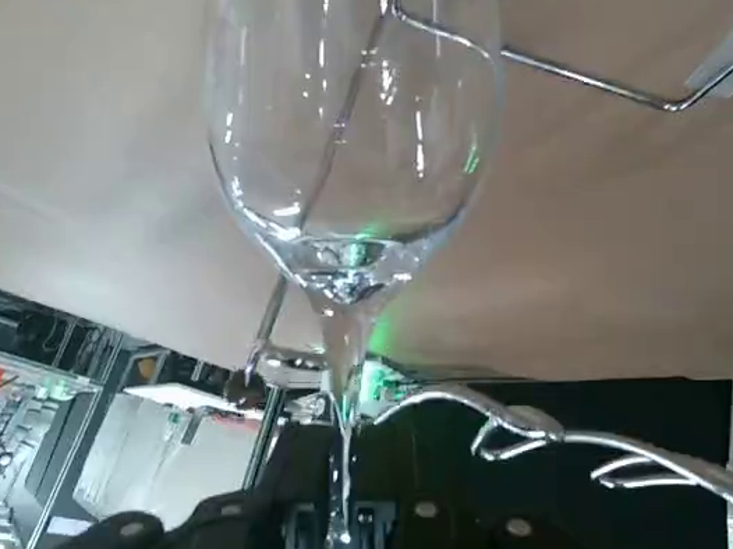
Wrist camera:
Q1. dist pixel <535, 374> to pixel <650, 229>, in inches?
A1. They're about 21.0 in apart.

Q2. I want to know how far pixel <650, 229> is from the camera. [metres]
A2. Approximately 0.478 m.

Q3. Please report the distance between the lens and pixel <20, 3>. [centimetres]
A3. About 41.4 cm.

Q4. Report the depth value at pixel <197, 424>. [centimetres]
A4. The depth is 356.8 cm.

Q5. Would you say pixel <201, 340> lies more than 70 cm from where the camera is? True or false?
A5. True

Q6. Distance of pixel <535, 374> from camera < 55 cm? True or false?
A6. False

